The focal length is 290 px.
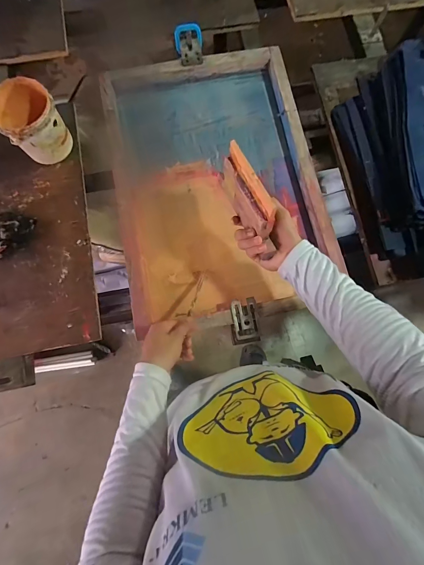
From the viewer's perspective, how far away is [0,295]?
0.639 metres

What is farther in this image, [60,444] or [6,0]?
[60,444]

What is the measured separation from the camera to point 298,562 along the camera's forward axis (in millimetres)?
172

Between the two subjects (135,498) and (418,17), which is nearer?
(135,498)

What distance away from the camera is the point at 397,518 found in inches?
7.16

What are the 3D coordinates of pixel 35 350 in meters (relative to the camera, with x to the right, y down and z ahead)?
(-0.380, 0.145, 0.629)

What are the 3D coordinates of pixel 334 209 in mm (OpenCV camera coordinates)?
(595, -356, 1418)

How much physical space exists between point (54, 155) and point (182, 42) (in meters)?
0.442

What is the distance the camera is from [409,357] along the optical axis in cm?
37.5

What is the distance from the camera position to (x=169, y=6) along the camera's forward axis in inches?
34.73

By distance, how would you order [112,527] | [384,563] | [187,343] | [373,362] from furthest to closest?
[187,343] → [373,362] → [112,527] → [384,563]

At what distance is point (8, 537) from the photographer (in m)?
1.344

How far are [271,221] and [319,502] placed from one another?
0.349m

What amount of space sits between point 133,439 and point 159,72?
82.0 centimetres

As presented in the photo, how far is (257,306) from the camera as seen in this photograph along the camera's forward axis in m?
0.609

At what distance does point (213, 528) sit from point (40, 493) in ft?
5.548

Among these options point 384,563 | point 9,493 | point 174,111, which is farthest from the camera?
point 9,493

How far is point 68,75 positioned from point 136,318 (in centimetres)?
205.6

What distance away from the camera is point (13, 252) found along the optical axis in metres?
0.653

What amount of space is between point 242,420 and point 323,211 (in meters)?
0.477

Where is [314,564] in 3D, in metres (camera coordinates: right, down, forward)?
(0.060, 0.164, 0.170)

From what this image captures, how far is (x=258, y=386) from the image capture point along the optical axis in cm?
41.7

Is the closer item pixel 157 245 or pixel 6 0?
pixel 157 245
